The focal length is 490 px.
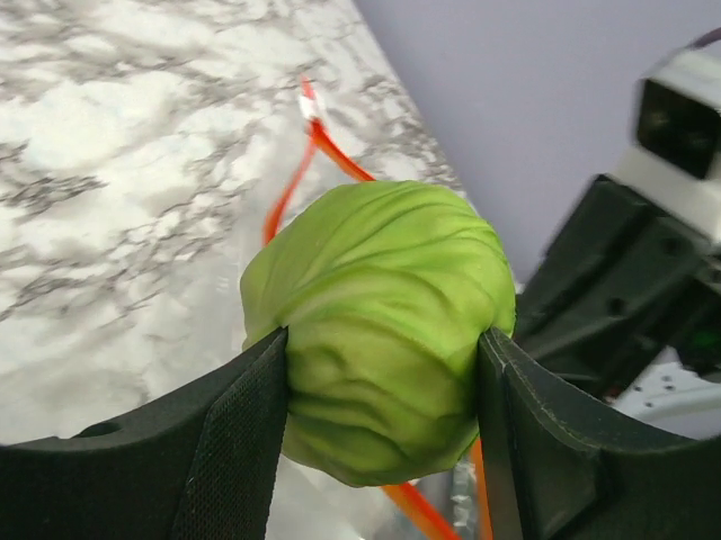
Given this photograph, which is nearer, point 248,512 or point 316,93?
point 248,512

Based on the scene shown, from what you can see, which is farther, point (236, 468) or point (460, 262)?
point (460, 262)

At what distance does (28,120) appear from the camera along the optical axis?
40.1 centimetres

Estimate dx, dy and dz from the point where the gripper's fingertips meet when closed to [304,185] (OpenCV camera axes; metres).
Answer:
(-0.070, -0.118, 0.422)

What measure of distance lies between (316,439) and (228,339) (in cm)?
31.2

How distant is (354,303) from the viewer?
125 mm

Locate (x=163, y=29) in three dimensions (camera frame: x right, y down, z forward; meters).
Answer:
(-0.205, -0.253, 0.535)

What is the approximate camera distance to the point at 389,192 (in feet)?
0.492

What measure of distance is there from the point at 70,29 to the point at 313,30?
35.3cm

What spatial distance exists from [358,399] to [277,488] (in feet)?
1.044

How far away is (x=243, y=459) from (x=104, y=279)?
0.333 m

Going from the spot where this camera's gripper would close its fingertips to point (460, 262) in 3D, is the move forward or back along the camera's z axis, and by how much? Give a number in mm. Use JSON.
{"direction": "back", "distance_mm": 19}

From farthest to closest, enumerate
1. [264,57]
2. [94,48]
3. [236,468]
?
[264,57] > [94,48] > [236,468]

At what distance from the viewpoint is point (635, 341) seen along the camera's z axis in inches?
8.11

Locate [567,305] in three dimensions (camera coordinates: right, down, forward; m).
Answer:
(0.088, 0.015, 0.200)

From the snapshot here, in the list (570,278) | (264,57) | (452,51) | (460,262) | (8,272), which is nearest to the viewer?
(460,262)

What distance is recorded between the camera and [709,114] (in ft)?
0.571

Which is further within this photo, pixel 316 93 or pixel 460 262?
pixel 316 93

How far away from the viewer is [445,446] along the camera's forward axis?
0.128 m

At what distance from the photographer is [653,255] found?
0.623 feet

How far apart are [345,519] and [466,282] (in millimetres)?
366

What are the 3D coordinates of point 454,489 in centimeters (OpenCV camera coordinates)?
(9.8, 22.9, 49.5)

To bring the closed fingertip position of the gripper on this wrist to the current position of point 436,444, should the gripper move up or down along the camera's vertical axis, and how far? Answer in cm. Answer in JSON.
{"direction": "down", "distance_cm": 2.6}

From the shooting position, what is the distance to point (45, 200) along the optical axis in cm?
38.3

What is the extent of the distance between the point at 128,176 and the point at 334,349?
0.377m

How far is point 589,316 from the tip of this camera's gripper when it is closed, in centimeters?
9.7

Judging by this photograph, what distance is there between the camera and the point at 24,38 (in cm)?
42.9
